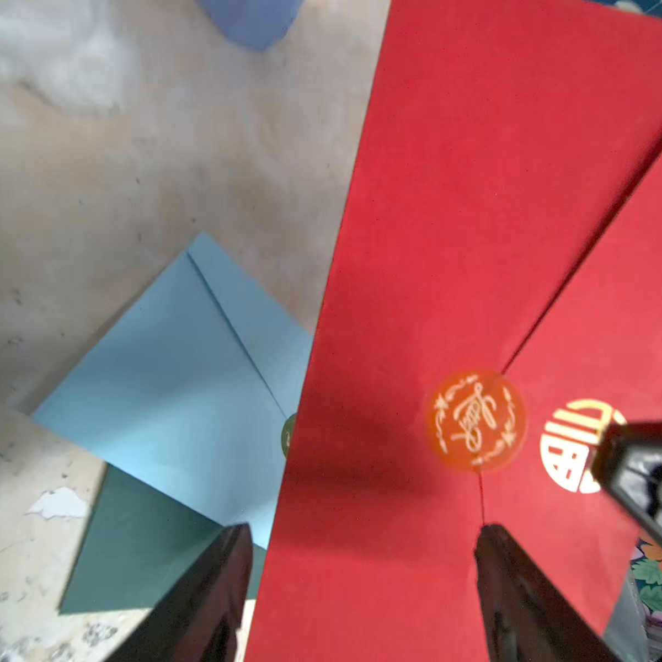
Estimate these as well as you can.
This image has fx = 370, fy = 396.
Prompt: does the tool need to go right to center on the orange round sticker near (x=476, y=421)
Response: Yes

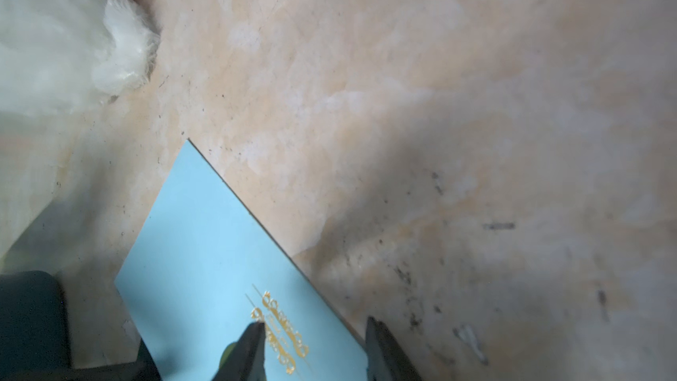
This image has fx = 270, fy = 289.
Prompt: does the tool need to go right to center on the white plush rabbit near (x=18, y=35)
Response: No

